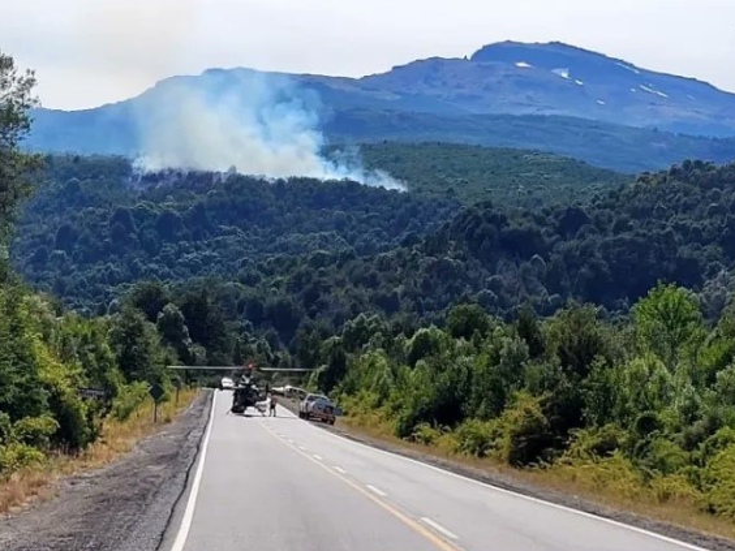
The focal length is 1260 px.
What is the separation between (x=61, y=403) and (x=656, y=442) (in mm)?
16245

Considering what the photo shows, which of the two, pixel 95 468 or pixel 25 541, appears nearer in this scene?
pixel 25 541

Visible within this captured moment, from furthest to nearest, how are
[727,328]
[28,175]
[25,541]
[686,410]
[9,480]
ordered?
[28,175] > [727,328] > [686,410] > [9,480] > [25,541]

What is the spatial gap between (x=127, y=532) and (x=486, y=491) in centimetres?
1156

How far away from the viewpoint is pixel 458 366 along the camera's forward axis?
168 feet

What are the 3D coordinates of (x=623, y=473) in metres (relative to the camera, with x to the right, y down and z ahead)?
(6.06, 4.68, 29.88)

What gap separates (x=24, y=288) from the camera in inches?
1494

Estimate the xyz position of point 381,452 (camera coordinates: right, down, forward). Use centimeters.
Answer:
(47, 605, 4306)

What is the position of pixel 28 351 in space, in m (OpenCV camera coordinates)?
(-8.44, 1.88, 31.24)

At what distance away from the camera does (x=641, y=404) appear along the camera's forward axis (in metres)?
32.7

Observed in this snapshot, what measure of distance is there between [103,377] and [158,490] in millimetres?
36683

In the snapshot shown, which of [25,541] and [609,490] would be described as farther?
[609,490]

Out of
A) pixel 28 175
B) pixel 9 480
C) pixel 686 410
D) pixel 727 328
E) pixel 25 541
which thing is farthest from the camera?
pixel 28 175

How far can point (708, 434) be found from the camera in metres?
28.7

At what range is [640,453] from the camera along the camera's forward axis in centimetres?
3129

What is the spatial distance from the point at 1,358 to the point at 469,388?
25.5 m

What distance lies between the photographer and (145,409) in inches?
2852

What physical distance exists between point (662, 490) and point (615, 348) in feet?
39.2

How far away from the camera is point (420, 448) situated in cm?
4748

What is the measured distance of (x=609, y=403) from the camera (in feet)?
114

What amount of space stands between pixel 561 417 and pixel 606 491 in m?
8.20

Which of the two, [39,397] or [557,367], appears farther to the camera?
[557,367]

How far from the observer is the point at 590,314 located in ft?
131
